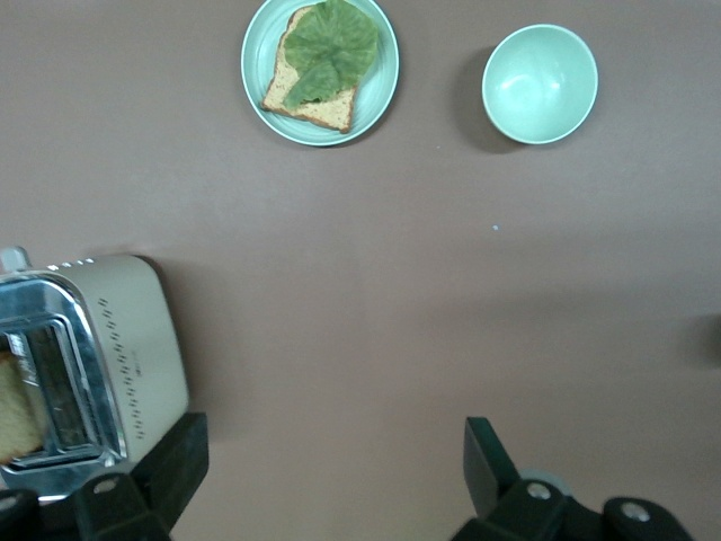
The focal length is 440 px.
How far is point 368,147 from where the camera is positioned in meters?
0.582

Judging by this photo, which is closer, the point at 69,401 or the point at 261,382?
the point at 69,401

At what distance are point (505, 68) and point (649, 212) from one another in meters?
0.276

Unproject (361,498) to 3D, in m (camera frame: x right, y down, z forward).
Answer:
(-0.005, 0.341, 0.663)

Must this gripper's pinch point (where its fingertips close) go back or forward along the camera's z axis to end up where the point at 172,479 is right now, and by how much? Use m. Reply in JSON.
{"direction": "back", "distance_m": 0.041}

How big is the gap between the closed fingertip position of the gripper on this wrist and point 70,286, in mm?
413

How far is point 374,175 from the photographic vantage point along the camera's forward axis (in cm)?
58.8

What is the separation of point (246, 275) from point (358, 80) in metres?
0.300

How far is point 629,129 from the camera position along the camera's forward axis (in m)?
0.569

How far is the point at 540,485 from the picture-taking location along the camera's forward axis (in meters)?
0.106

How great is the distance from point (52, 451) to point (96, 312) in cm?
16.6

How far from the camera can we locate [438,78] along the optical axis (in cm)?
56.6

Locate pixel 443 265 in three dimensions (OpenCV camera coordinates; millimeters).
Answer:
(109, -14, 604)

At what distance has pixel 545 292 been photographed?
60.6 centimetres

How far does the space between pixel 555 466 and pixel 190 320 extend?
578mm

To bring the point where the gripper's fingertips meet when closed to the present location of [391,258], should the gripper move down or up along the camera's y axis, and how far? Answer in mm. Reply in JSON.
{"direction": "up", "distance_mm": 85}

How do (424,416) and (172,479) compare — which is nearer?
(172,479)

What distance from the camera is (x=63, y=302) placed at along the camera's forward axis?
0.444 meters

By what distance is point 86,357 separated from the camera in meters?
0.454

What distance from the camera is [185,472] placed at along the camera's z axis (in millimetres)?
132

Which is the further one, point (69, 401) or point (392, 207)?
point (392, 207)

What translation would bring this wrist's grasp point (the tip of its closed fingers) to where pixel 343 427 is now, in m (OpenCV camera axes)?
(-0.021, 0.163, 0.482)

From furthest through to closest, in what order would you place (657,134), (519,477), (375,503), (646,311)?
1. (375,503)
2. (646,311)
3. (657,134)
4. (519,477)

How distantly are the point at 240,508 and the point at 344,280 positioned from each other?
0.396 m

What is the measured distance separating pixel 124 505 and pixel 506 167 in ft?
1.892

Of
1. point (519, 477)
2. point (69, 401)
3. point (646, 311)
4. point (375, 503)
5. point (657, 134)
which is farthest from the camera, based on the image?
point (375, 503)

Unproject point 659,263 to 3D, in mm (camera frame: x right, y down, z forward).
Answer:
(406, -17, 594)
